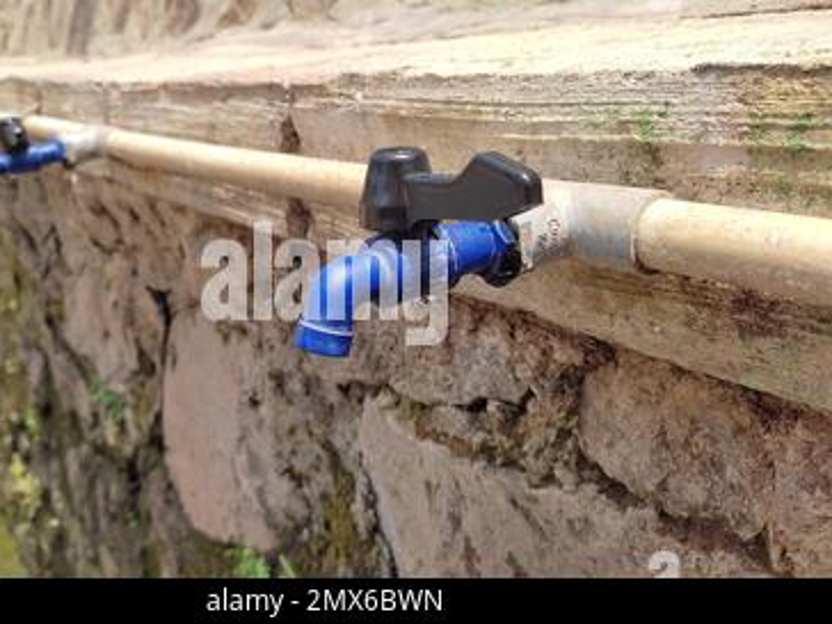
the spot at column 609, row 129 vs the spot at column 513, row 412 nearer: The spot at column 609, row 129
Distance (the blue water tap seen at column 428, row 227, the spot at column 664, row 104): 91 mm
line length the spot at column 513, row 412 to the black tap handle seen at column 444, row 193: 171 mm
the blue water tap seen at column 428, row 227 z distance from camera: 518 mm
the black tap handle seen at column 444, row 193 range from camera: 506 mm
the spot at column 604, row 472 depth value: 607 mm
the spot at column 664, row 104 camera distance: 509 mm
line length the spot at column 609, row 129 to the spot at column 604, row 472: 153 mm
